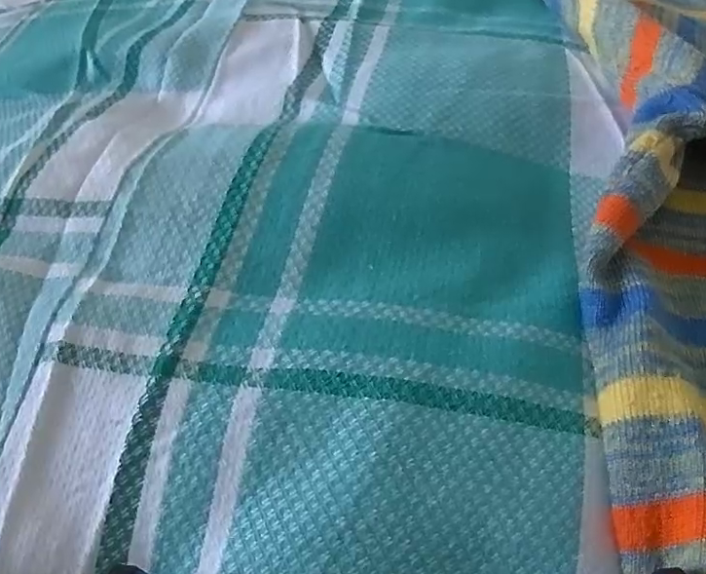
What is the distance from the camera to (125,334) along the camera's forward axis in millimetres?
140

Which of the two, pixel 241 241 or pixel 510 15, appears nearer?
pixel 241 241

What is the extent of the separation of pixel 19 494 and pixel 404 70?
181 millimetres

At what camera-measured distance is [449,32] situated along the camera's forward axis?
231 mm

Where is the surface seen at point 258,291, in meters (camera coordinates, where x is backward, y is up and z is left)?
(-0.147, -0.001, 0.023)

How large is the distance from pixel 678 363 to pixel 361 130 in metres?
0.117

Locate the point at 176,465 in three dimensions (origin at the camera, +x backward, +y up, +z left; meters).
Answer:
(-0.117, -0.036, 0.037)

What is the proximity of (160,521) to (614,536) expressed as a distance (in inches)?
3.61

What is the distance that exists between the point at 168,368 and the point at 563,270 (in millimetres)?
102

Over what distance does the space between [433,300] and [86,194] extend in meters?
0.110

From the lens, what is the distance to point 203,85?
0.214m

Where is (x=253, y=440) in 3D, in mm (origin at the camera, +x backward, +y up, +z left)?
(-120, -31, 21)

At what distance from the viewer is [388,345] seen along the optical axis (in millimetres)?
135

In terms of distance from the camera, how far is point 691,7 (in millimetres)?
262

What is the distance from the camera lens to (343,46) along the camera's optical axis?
223 millimetres

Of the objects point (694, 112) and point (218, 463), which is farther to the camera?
point (694, 112)

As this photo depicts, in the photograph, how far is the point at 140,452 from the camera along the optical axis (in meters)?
0.119

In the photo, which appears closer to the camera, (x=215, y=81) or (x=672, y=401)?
(x=672, y=401)

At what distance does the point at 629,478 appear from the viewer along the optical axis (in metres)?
0.108

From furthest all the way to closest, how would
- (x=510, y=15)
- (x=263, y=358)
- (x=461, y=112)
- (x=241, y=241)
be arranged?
(x=510, y=15) > (x=461, y=112) > (x=241, y=241) > (x=263, y=358)

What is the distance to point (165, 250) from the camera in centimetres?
15.7

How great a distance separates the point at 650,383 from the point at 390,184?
9.0cm

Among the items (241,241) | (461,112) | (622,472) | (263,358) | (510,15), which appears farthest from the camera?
(510,15)
